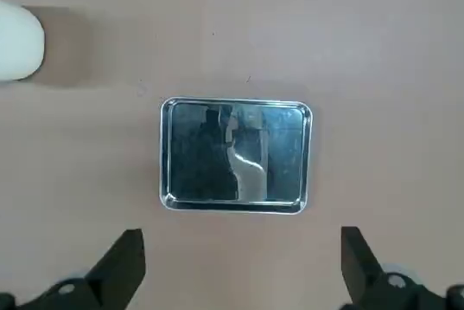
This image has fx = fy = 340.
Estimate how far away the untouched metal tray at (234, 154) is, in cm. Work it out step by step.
Physical size: about 26.6 cm
Opposite edges: (161, 152), (308, 158)
Size in the image = sqrt((308 - 161)^2 + (158 - 152)^2) = 147 px
Depth = focal length * physical size / size in the image = 340 * 26.6 / 147 = 61.5 cm
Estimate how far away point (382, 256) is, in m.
0.630
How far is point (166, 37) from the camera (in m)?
0.586
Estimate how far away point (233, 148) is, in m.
0.601
